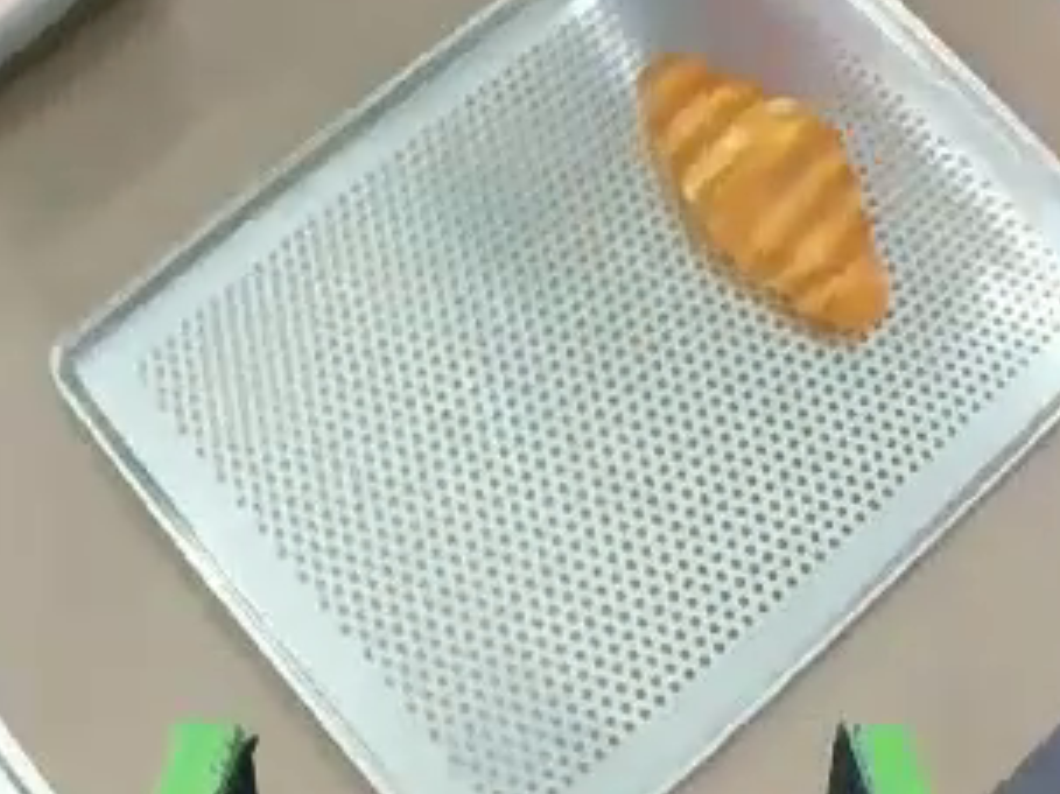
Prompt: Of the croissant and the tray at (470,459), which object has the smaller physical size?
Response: the croissant

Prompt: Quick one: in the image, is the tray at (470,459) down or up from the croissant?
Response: down

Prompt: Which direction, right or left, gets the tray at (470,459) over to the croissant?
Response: right

